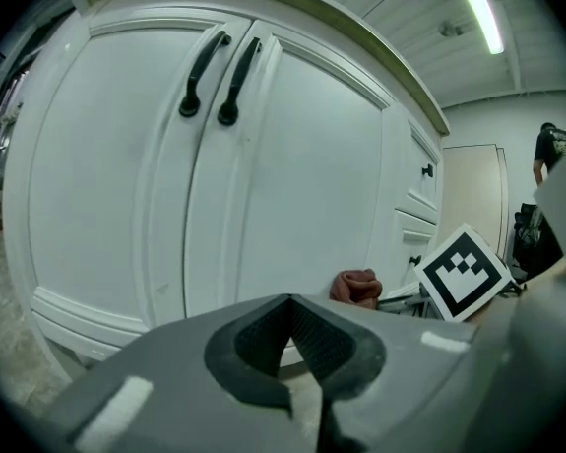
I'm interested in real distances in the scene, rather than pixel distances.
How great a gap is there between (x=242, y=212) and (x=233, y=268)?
0.054m

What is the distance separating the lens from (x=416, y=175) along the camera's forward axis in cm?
24.2

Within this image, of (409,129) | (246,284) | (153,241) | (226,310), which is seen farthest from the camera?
(409,129)

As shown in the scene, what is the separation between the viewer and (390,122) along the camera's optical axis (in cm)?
19.2

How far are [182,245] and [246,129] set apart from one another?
119 mm

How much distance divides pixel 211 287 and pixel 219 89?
190 mm

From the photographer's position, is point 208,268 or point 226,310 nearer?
point 226,310

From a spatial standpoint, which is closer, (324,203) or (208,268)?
(208,268)

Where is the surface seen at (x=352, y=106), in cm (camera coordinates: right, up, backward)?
(9.9, 17.0, -16.3)

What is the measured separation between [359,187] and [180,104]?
8.74 inches

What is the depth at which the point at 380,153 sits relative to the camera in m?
0.192

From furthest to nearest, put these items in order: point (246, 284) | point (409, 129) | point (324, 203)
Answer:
point (409, 129)
point (324, 203)
point (246, 284)

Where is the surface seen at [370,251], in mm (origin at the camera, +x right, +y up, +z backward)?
(136, -40, -210)

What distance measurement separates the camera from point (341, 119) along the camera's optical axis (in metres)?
0.158

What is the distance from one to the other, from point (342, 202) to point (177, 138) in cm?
18.6

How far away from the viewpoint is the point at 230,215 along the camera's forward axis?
0.127 metres

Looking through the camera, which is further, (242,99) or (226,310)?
(242,99)

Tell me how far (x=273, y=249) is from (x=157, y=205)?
4.51 inches

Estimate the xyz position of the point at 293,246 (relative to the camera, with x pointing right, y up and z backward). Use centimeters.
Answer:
(1.2, -2.2, -15.9)

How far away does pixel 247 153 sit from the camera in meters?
0.124

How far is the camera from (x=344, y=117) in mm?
159

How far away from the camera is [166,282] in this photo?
0.374 ft

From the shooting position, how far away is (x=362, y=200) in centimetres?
18.9
